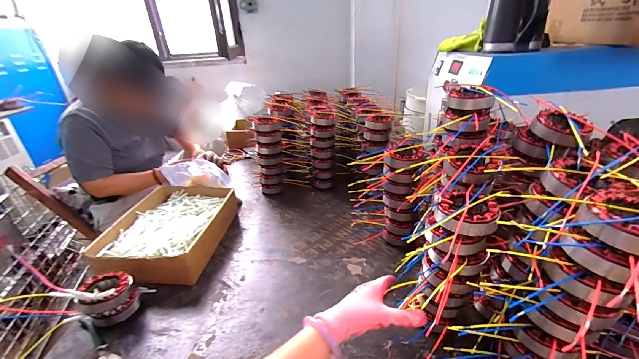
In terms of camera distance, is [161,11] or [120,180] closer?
[120,180]

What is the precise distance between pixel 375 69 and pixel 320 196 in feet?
3.051

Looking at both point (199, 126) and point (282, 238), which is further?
point (199, 126)

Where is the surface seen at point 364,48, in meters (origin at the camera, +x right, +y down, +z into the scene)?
(0.242, -0.705, 1.527)

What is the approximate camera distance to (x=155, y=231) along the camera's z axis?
0.732 meters

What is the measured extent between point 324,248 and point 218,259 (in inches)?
10.59

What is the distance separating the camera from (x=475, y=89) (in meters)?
0.611

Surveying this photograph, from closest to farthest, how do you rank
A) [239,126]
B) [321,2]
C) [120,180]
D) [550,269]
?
[550,269], [120,180], [239,126], [321,2]

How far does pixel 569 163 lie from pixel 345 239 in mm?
495

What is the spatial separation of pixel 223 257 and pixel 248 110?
3.659ft

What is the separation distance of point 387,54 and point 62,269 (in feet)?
6.024

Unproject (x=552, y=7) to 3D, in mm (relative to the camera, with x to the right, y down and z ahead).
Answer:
(713, -526, 872)

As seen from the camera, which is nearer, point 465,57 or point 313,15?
point 465,57

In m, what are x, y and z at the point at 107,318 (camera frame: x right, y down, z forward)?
(-0.412, 0.272, 0.555)

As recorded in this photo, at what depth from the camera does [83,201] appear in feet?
3.661

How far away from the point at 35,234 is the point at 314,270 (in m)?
1.245

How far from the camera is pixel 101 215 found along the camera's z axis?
108.0 cm

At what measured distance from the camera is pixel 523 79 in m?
0.790

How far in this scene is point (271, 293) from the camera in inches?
24.46

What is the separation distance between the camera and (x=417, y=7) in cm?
139.5

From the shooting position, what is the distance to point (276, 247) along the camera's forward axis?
75.8cm

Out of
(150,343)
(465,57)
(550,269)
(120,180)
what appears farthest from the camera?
(120,180)

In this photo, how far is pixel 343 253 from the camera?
72.6cm
